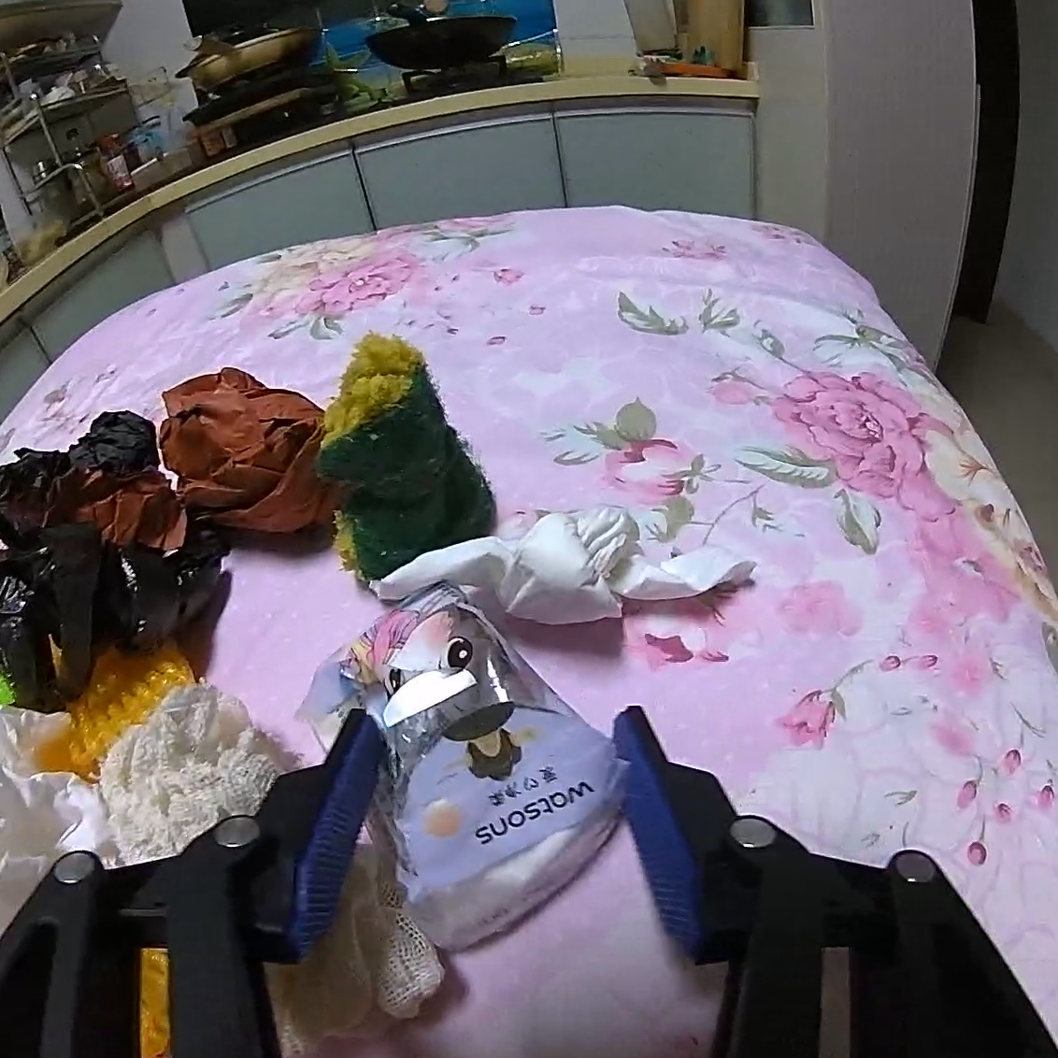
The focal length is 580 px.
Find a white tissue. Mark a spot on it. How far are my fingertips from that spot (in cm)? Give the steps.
Where the fingertips would meet: at (501, 741), depth ~ 12.9 cm
White tissue: at (571, 570), depth ~ 12.5 cm
Forward = object depth - fingertip depth = 12.5 - 12.9 = -0.4 cm
Right of the fingertips ~ 1.5 cm
Down from the fingertips ~ -3.9 cm
Total distance = sqrt(forward**2 + right**2 + down**2) = sqrt((-0.4)**2 + 1.5**2 + (-3.9)**2) = 4.2 cm
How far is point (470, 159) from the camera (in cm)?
82.9
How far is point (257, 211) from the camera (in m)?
0.870
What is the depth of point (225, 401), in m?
0.162
